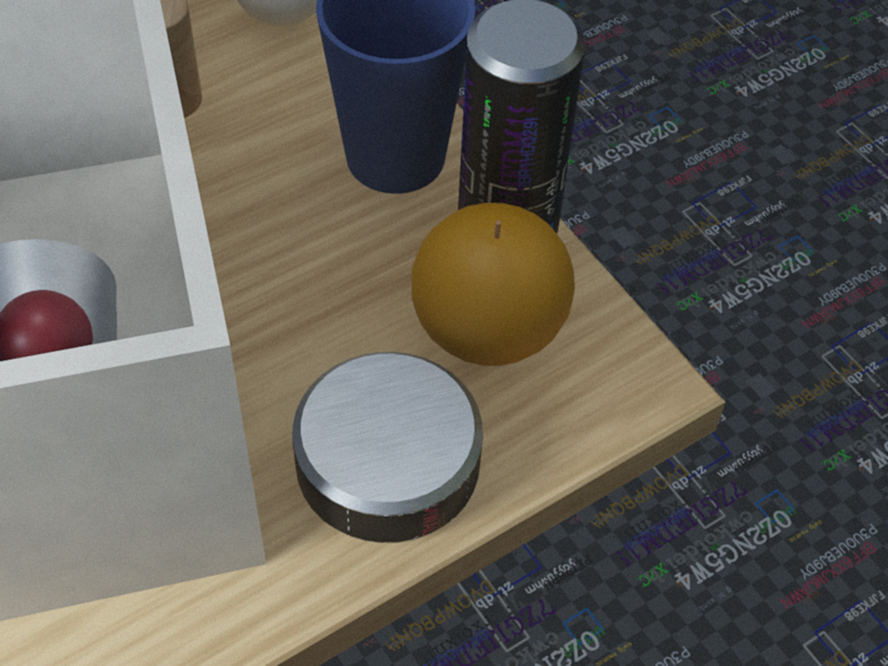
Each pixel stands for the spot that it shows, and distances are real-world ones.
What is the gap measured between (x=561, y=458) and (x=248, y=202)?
0.720ft

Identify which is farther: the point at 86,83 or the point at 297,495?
the point at 86,83

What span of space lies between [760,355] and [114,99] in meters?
1.052

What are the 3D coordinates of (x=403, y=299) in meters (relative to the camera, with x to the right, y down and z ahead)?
(-0.020, -0.017, 0.718)

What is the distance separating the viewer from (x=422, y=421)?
0.636 m

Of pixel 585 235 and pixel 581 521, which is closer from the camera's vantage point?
pixel 581 521

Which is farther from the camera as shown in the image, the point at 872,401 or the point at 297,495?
the point at 872,401

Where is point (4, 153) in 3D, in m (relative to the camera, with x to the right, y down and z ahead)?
(-0.226, -0.093, 0.737)

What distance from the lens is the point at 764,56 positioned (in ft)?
6.253

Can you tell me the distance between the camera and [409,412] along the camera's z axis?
63.9 centimetres

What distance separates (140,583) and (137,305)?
0.153 meters

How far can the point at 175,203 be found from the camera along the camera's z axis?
0.530 metres

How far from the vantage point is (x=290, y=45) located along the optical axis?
821mm

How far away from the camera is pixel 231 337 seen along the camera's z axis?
702mm

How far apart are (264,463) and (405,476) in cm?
7.9

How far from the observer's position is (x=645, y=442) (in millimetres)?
674

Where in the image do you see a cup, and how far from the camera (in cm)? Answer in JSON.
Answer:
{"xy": [395, 94], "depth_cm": 68.5}

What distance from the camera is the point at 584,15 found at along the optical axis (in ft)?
6.374
